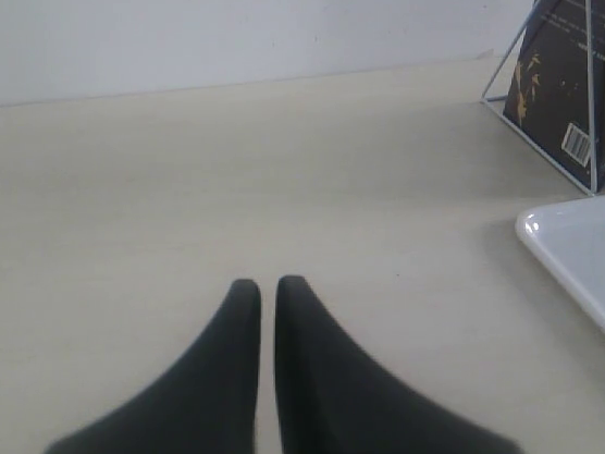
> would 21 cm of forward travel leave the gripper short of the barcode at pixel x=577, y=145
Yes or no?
yes
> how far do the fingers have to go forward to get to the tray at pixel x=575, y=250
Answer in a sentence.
It's 24.9 cm.
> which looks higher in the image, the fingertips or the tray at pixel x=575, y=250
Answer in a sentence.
The tray at pixel x=575, y=250 is higher in the image.
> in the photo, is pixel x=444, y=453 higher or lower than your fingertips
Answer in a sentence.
In the photo, pixel x=444, y=453 appears lower than the fingertips.
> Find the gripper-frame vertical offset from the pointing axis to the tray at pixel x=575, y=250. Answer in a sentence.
Shift 10.0 cm down.
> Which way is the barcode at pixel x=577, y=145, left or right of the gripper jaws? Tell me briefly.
Right!
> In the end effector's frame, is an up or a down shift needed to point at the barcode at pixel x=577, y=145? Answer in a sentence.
It's down.
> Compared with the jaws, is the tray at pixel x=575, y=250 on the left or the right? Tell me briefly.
Right!
